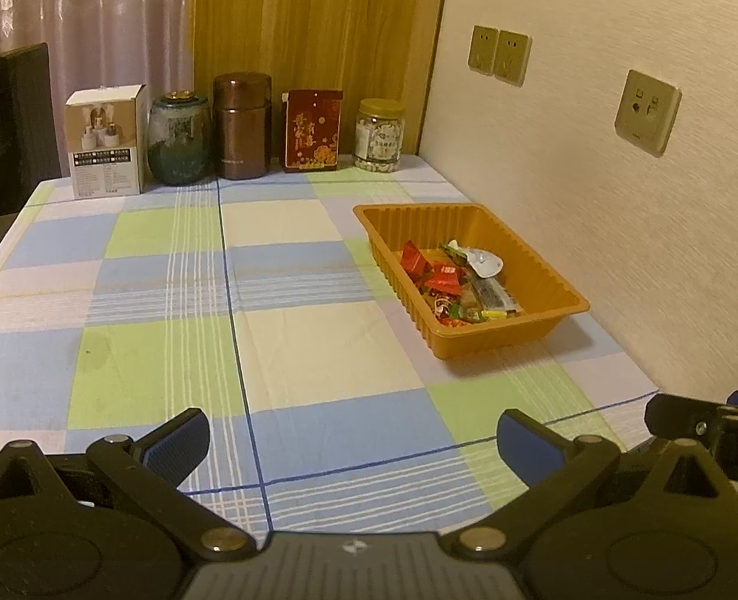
> Camera-wise, point 666,155 or point 512,532, which is closer?
a) point 666,155
b) point 512,532
b
> Give an estimate of the distance between point 174,78 and point 423,219.
a) 51.4 inches
b) 18.8 inches
c) 31.1 inches
a
> What distance is point 616,36 from the camera at?
a) 37.0 inches
b) 17.3 inches
b
> Out of point 87,298 and point 174,78, which one is the farther away?
a) point 87,298
b) point 174,78
b
> please estimate depth for point 423,219
a) 35.1 inches
b) 49.7 inches
c) 24.8 inches
d) 70.3 inches
c
> I'm wondering how far point 512,532 is from point 87,298.
a) 21.9 inches
b) 81.9 inches
c) 11.3 inches
d) 42.4 inches
a
> I want to know how far point 616,36 is from point 698,123.
a) 2.1 inches
b) 6.7 inches
c) 3.7 inches
b
